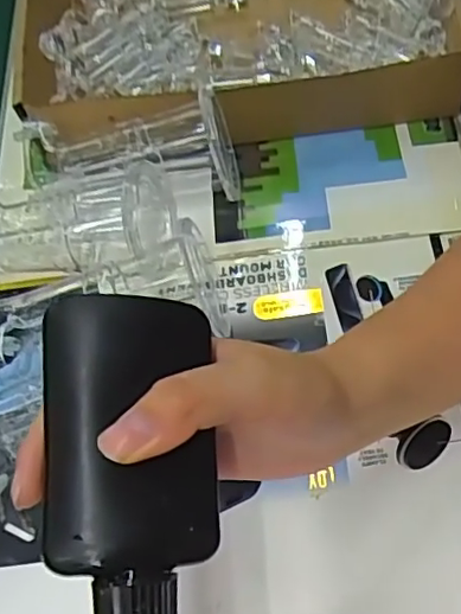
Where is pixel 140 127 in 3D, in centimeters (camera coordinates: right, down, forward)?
(-5.3, -11.0, 45.6)

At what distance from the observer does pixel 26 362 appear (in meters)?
0.39

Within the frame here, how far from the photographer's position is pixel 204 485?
22.1 cm

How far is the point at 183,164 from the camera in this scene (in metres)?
0.46

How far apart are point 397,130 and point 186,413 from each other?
1.157 feet

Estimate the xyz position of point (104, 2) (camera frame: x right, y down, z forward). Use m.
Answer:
(-0.097, -0.245, 0.616)

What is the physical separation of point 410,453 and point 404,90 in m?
0.26

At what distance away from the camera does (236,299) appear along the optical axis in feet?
1.43

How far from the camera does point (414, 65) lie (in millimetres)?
454

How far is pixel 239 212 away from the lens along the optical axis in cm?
47.2

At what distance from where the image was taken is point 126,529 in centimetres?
21.0

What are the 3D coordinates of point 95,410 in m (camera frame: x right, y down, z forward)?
(-0.041, 0.034, 0.216)

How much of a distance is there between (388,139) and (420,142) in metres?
0.03

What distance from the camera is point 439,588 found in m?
0.32

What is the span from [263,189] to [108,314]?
27.1cm

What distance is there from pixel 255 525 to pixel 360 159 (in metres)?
0.28

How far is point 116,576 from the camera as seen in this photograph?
0.21 m
